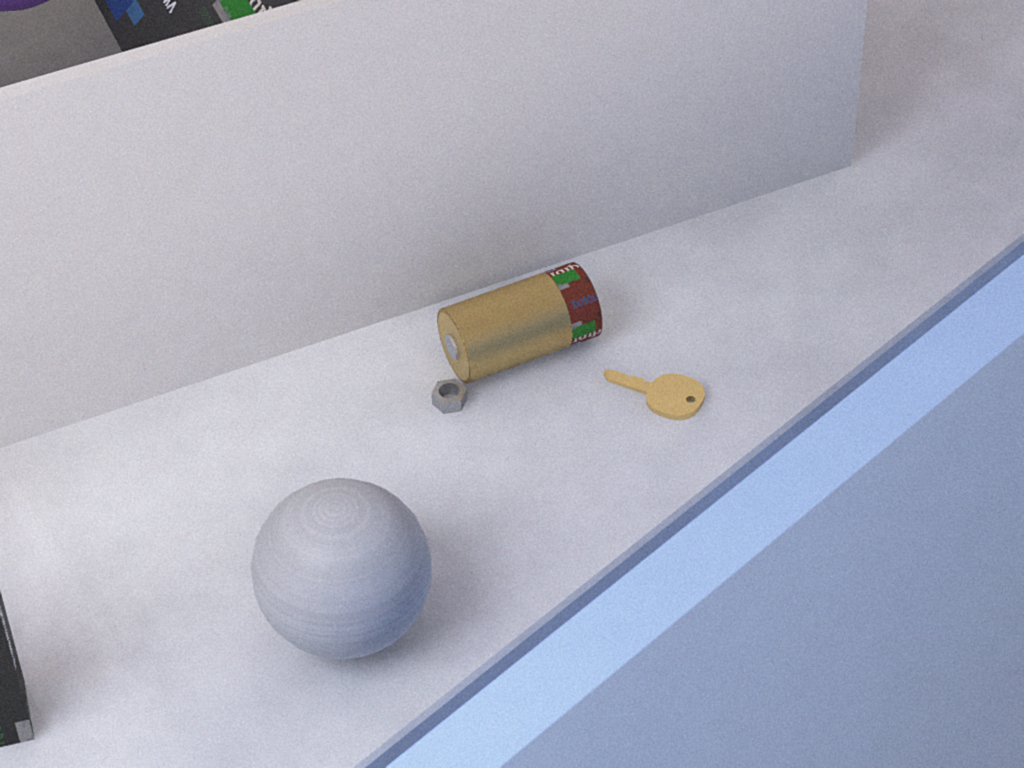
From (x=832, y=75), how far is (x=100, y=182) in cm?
32.9

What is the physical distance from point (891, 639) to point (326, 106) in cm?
33.8

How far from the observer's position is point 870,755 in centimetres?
79.5

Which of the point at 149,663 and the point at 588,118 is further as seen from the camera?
the point at 588,118

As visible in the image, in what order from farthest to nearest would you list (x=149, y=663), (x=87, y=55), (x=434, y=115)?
(x=87, y=55) > (x=434, y=115) > (x=149, y=663)

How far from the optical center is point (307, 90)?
95.8cm

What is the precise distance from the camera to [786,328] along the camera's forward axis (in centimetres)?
105.0

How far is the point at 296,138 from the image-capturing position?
97.2 centimetres

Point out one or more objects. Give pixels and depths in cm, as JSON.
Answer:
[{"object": "ball", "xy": [341, 568], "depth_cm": 88.6}, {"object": "key", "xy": [664, 393], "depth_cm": 102.1}]

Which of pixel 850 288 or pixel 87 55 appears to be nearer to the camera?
pixel 850 288

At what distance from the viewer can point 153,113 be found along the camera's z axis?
93.3 cm

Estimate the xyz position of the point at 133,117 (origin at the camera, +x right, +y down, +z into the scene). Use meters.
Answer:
(-0.142, -0.100, 0.931)

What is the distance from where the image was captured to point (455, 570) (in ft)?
3.153

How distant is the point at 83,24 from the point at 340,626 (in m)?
0.433

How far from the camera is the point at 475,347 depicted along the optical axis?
101.0 cm

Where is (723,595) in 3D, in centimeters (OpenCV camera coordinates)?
(5.5, 5.5, 65.2)

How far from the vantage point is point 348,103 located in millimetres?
971

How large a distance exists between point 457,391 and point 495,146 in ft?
0.334
